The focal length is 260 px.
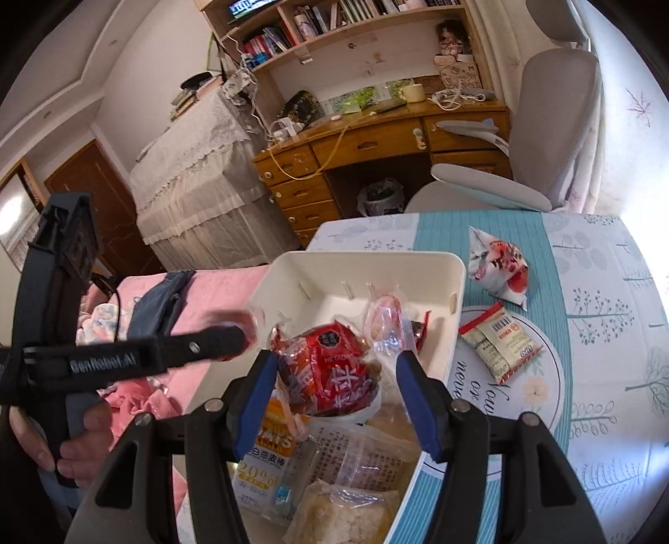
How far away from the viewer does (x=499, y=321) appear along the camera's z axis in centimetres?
25.0

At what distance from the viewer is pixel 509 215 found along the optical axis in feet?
1.173

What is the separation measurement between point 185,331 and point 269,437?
0.692 meters

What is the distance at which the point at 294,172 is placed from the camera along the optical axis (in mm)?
1142

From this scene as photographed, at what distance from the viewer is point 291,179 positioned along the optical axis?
1.179m

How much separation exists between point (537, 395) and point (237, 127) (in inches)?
60.94

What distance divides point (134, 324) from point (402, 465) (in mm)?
1066

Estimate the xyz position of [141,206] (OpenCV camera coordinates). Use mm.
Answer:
(-1754, -738, 1725)

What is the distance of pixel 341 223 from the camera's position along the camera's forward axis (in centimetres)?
52.4

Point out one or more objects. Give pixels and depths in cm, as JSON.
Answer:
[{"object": "small flat packet", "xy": [502, 341], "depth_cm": 23.1}, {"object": "white-red pouch", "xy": [500, 268], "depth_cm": 24.2}, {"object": "red-wrapped snack", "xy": [335, 373], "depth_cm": 11.2}]

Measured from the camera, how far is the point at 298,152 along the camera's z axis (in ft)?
3.443

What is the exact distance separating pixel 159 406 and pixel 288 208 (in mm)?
1147

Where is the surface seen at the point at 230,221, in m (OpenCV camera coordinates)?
(-0.627, -0.396, 1.401)

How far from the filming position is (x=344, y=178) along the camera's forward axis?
4.246 ft

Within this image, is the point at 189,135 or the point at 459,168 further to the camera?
the point at 189,135

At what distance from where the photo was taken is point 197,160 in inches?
48.60

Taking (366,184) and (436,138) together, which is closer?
(436,138)

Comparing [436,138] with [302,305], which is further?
[436,138]
